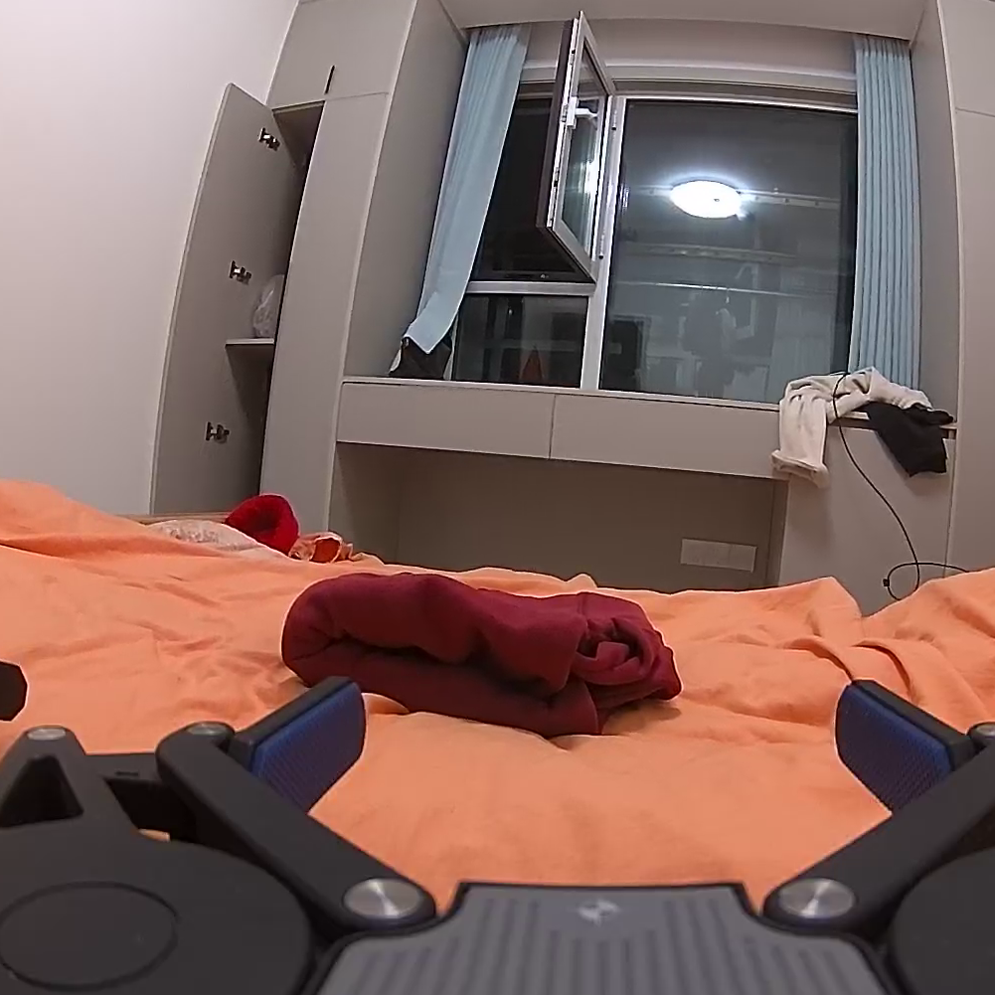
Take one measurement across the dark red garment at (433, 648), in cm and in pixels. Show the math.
Actual size ≈ 24.3 cm
Edge pixels: (283, 631), (678, 677)
Size in the image = sqrt((678 - 283)^2 + (677 - 631)^2) = 398 px
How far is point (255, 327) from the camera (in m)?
2.401
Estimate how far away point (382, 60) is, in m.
2.168
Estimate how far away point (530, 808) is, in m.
0.256
